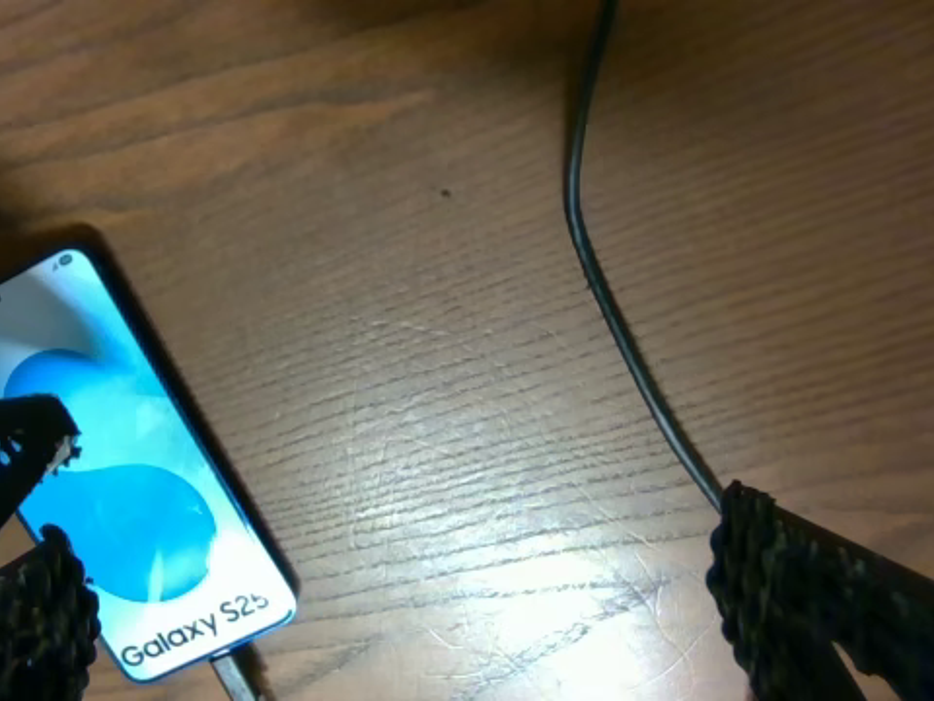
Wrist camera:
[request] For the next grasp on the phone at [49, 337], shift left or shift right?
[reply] Left
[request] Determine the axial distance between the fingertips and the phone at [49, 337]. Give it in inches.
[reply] 5.0 inches
